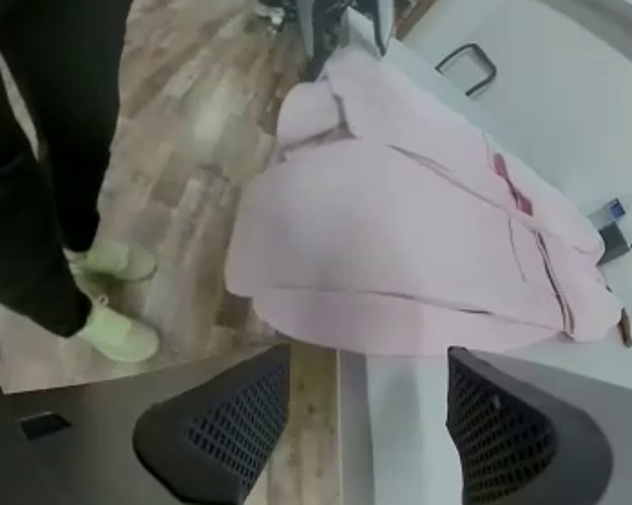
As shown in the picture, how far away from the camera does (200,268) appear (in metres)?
0.88

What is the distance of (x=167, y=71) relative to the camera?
106.4 cm

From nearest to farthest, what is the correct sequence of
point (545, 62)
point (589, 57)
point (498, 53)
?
1. point (589, 57)
2. point (545, 62)
3. point (498, 53)

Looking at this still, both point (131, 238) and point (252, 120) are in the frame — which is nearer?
point (131, 238)

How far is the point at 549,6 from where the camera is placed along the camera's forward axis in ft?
2.56

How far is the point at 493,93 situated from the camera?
1122 millimetres

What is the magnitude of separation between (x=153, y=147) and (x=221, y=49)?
825mm

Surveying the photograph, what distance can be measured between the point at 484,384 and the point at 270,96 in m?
1.55

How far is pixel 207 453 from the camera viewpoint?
65 millimetres

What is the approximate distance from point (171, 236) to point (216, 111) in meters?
0.63

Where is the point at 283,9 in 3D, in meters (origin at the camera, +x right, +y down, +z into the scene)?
(-0.315, -1.810, 1.622)

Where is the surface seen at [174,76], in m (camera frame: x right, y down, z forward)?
(-0.684, -0.786, 1.074)

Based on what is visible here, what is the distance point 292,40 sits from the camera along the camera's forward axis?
1.67 metres

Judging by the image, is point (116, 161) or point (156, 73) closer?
point (116, 161)

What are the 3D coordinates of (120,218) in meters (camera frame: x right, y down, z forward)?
(-0.631, -0.095, 0.803)

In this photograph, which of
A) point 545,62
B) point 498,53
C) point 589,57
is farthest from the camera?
point 498,53

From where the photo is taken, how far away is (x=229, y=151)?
1.08 m

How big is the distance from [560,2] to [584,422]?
190.2 cm

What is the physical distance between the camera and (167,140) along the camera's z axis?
0.96 m

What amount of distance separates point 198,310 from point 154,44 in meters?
1.31

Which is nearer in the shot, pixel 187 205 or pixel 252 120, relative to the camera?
pixel 187 205

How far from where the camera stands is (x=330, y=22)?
0.28 metres

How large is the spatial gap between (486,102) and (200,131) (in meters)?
1.44
